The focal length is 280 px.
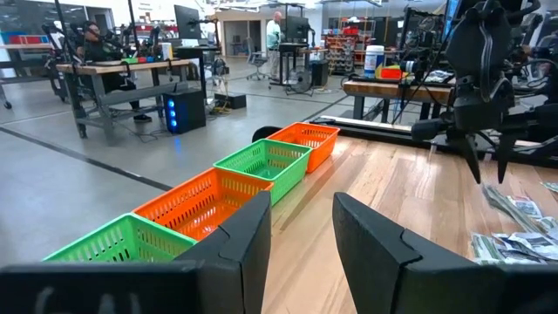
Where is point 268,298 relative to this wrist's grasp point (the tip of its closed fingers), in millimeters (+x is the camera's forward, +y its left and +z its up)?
(176, 22, -122)

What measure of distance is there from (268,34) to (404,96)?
419.1cm

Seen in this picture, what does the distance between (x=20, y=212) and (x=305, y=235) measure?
7.663 ft

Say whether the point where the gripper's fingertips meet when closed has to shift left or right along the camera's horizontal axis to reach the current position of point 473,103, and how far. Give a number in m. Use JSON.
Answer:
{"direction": "right", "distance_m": 0.228}

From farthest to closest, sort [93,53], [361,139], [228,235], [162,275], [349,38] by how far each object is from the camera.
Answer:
[349,38], [93,53], [361,139], [228,235], [162,275]

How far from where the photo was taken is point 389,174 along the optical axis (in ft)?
1.808

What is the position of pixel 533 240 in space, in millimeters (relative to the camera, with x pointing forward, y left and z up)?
(354, -320, -102)

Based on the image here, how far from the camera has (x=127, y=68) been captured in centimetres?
290.1

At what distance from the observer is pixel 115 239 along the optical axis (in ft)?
1.015

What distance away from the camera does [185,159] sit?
2685mm

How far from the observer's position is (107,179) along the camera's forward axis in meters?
2.320

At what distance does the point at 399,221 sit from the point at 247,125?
3363 mm

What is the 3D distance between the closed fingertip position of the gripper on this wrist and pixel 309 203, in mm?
348

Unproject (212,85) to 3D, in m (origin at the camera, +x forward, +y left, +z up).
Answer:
(5.076, 1.234, 1.341)

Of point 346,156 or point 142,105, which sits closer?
point 346,156

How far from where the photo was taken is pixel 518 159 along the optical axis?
1.970 ft

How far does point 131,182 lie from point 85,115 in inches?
61.19

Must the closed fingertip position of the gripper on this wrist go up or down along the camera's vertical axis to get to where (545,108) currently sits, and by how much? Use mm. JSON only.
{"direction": "up", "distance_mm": 83}

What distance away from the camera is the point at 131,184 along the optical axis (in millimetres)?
2240

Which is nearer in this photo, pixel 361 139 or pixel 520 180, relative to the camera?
pixel 520 180

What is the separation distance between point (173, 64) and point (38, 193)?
1.973m

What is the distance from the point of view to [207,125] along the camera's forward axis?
145.49 inches

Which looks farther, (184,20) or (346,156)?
(184,20)

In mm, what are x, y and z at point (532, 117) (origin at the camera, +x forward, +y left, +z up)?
(365, -329, 55)

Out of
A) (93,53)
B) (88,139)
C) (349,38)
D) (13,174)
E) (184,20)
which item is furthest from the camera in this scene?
(349,38)

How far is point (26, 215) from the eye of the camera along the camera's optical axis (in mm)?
1840

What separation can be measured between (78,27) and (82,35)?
0.104 m
